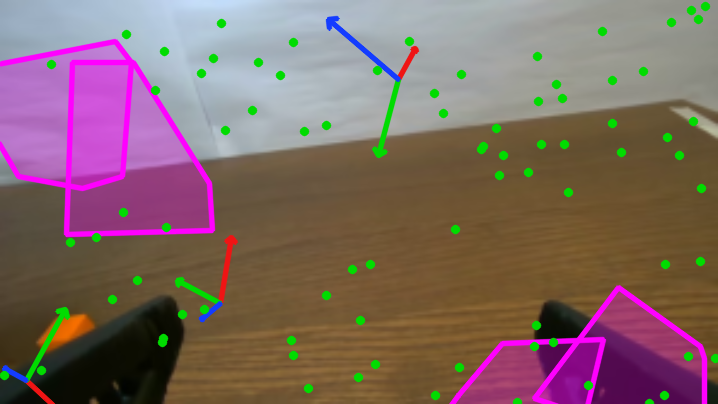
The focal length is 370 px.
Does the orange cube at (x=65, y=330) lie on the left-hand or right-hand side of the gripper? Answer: Left
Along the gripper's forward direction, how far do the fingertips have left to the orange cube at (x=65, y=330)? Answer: 143mm
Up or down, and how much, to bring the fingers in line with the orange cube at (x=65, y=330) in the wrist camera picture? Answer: 164mm down
